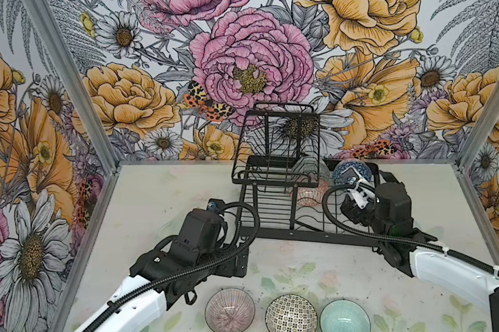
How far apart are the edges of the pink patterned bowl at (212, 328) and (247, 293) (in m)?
0.113
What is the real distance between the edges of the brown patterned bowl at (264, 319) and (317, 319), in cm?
12.2
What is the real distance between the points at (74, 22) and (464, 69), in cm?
103.1
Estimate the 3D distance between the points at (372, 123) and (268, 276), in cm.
57.6
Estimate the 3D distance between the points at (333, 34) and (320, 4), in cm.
8.4
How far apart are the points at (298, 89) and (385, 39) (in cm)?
26.5
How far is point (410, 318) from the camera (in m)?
0.899
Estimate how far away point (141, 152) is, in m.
1.250
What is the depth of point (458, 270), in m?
0.561
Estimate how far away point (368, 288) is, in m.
0.955
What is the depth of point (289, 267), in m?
0.990
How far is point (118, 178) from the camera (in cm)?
120.2
